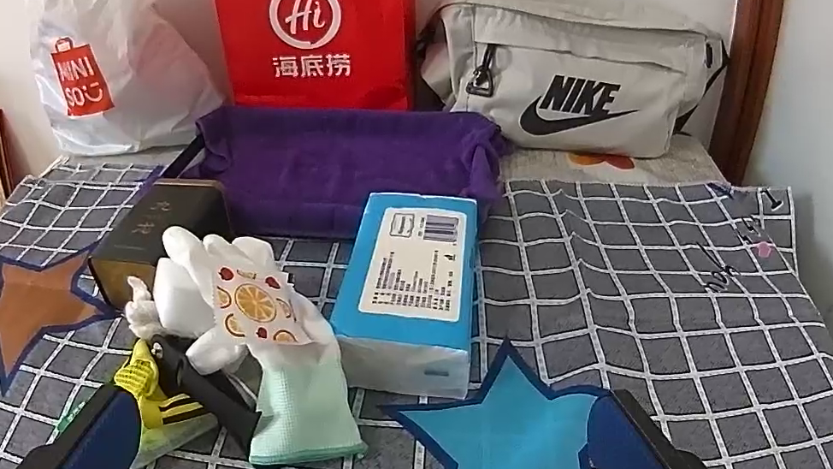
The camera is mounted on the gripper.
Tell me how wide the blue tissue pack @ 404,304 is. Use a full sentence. The blue tissue pack @ 404,304 measures 8.8 centimeters across.
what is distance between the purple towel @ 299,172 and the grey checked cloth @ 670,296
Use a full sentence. The 3D distance between the purple towel @ 299,172 and the grey checked cloth @ 670,296 comes to 39.7 centimeters.
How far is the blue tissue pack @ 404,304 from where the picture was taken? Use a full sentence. The distance between the lens and the blue tissue pack @ 404,304 is 33.6 centimeters.
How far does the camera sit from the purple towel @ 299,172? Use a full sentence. The depth of the purple towel @ 299,172 is 57.7 centimeters.
